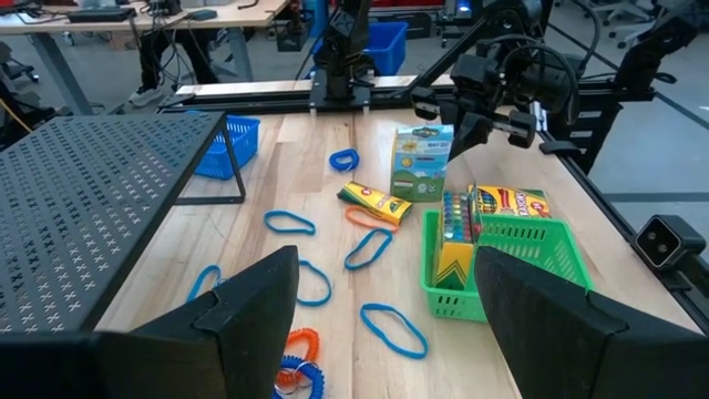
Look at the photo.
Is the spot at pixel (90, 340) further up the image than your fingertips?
no
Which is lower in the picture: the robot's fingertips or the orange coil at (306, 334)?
the orange coil at (306, 334)
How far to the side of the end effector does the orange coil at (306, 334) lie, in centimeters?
6.1 centimeters to the left
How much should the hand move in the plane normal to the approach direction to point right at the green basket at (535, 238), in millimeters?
188 millimeters to the right and 119 millimeters down
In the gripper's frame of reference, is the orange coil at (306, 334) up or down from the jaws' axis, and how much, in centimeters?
18.5 centimeters down
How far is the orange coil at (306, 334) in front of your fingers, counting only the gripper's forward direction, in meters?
0.189 meters
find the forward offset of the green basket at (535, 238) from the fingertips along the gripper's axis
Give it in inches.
10.5 inches
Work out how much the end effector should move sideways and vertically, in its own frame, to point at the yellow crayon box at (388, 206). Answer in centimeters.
2.9 centimeters to the right and 11.1 centimeters down
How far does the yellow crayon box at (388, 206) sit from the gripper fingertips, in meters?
0.364 meters
